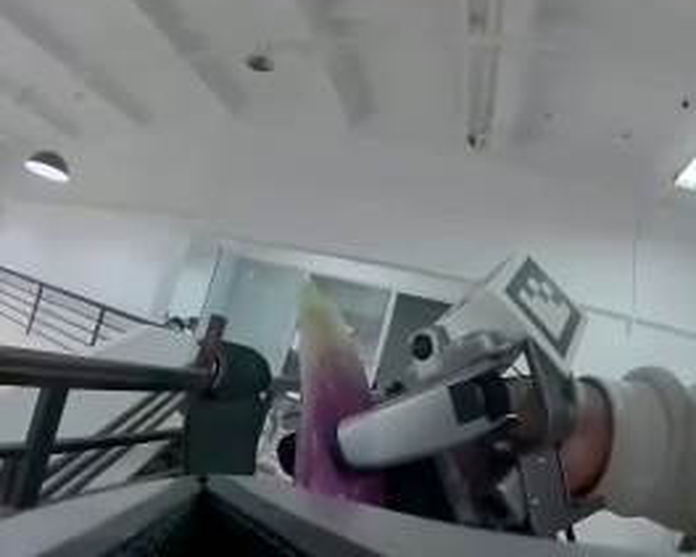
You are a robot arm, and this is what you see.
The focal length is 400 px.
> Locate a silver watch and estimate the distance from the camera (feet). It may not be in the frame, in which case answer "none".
none
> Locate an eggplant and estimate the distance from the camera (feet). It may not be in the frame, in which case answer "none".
(322, 399), 0.7 ft
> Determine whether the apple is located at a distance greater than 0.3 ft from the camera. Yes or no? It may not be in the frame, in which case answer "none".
none
